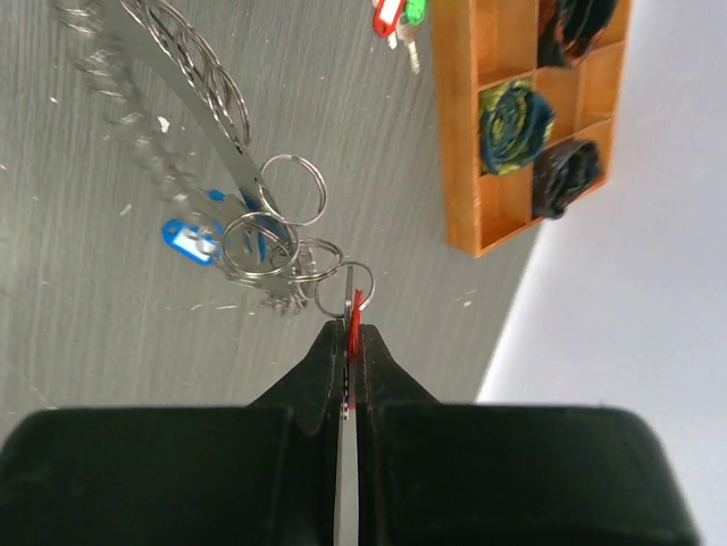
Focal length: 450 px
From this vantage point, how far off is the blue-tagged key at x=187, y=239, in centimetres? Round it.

34 centimetres.

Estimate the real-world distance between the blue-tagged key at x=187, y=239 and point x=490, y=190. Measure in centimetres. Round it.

35 centimetres.

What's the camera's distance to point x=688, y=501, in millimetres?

511 millimetres.

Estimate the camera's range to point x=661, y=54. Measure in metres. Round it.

0.56 metres.

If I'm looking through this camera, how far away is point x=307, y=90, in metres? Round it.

0.36 metres.

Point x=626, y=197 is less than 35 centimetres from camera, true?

Nope.

